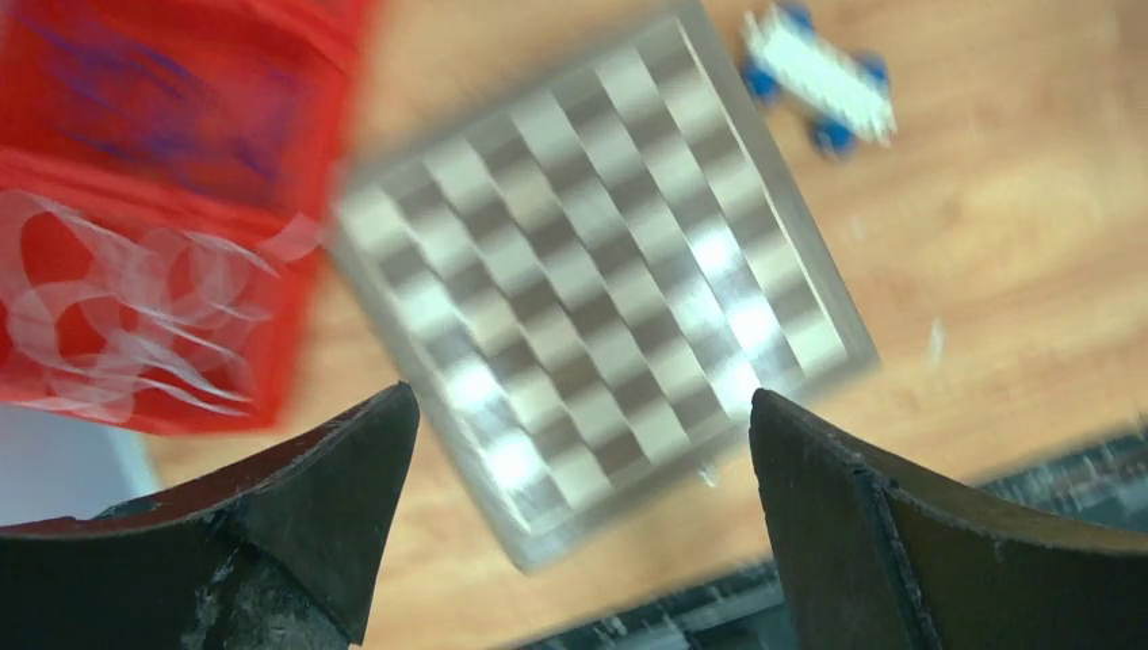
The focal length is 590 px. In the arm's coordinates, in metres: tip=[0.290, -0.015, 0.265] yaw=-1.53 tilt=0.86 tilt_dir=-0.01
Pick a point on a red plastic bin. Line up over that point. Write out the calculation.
Red plastic bin: at (173, 109)
Going straight down, the gripper lands at: (555, 346)
Error right in the picture ≈ -0.248 m
Error up in the picture ≈ 0.149 m
Picture right, in the arm's axes = (cos(yaw), sin(yaw)) = (cos(-1.53), sin(-1.53)) = (0.041, -0.999)
Picture up, in the arm's axes = (-sin(yaw), cos(yaw)) = (0.999, 0.041)
Move = error right × picture right + error up × picture up = -0.248 × (0.041, -0.999) + 0.149 × (0.999, 0.041) = (0.139, 0.254) m
Target = tip + move = (0.290, -0.015) + (0.139, 0.254) = (0.429, 0.239) m
Length of the move = √(0.139² + 0.254²) = 0.290 m
Lined up before moving (within 0.02 m)? 0.290 ≥ 0.02, so no
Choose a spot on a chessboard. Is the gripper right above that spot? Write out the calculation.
Chessboard: at (584, 256)
Going straight down, the gripper lands at: (555, 346)
Error right in the picture ≈ 0.017 m
Error up in the picture ≈ 0.059 m
Picture right, in the arm's axes = (cos(yaw), sin(yaw)) = (cos(-1.53), sin(-1.53)) = (0.041, -0.999)
Picture up, in the arm's axes = (-sin(yaw), cos(yaw)) = (0.999, 0.041)
Move = error right × picture right + error up × picture up = 0.017 × (0.041, -0.999) + 0.059 × (0.999, 0.041) = (0.060, -0.015) m
Target = tip + move = (0.290, -0.015) + (0.060, -0.015) = (0.350, -0.030) m
Length of the move = √(0.060² + (-0.015)²) = 0.062 m
Lined up (within 0.02 m)? 0.062 ≥ 0.02, so no
